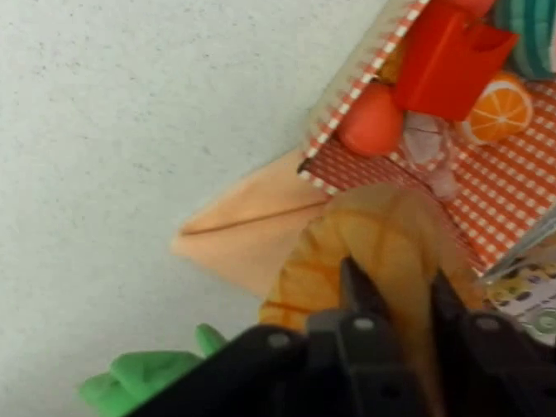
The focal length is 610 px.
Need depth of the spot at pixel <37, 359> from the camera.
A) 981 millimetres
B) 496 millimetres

B) 496 millimetres

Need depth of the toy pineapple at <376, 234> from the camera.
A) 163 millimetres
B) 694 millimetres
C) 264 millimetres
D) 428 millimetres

A) 163 millimetres

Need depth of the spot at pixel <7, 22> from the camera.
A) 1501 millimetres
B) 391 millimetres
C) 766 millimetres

B) 391 millimetres

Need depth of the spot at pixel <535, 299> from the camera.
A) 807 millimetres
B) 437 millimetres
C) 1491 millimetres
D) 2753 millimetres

B) 437 millimetres

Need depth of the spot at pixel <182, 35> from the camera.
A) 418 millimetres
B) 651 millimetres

A) 418 millimetres

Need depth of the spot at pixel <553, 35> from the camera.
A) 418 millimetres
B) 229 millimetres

A) 418 millimetres

